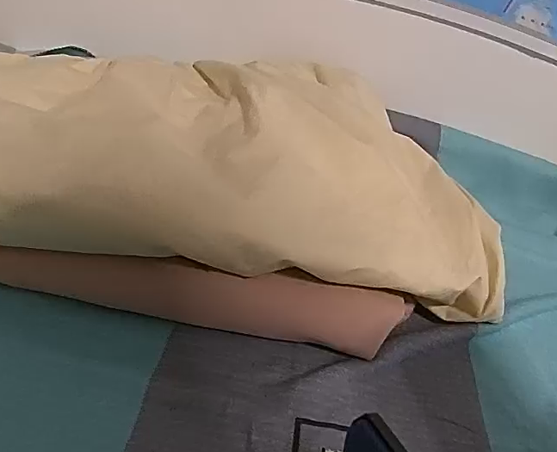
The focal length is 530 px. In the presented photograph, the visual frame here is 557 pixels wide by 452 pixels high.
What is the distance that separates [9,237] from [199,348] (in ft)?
0.357

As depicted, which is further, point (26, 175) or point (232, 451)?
point (26, 175)

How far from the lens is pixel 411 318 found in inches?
11.38

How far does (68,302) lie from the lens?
0.832ft

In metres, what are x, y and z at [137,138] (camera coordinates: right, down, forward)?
(-0.071, -0.046, 0.264)

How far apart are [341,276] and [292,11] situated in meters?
0.281

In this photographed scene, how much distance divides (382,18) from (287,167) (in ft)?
0.797

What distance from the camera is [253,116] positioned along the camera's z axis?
0.285m

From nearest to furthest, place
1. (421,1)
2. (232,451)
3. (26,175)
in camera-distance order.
1. (232,451)
2. (26,175)
3. (421,1)

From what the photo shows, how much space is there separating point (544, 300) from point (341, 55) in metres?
0.258

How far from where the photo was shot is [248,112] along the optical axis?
0.958 feet

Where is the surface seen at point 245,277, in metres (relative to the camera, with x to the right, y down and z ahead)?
(-0.015, 0.024, 0.244)

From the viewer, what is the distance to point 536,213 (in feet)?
1.524

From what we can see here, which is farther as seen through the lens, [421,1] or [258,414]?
[421,1]

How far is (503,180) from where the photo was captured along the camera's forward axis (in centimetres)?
46.2

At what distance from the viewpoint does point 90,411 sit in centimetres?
20.2

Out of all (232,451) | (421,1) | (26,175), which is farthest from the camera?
(421,1)

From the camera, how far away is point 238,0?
431 mm

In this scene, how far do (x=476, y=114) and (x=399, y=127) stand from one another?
0.078 metres

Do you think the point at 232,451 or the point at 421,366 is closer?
the point at 232,451

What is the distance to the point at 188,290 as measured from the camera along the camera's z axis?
24.4 centimetres

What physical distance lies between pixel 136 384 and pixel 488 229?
0.205 metres

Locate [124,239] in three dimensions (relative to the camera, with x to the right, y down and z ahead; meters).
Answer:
(-0.069, 0.006, 0.232)
